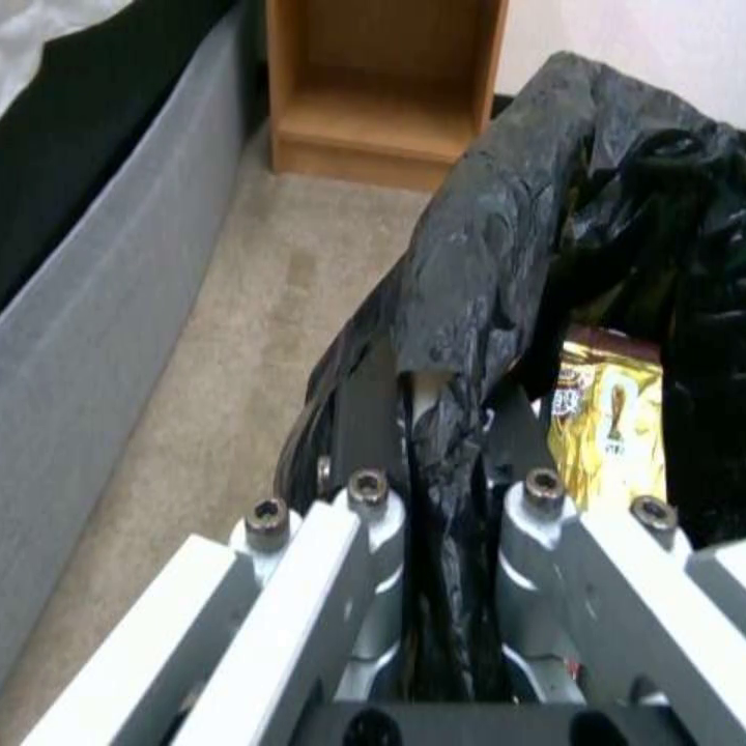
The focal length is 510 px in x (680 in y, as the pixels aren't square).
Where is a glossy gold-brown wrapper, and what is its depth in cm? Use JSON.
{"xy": [606, 438], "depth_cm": 22.5}
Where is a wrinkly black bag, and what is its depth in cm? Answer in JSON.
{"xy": [610, 208], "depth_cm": 16.2}
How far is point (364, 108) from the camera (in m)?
1.013
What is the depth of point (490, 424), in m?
0.108
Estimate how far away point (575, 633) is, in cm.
8.6
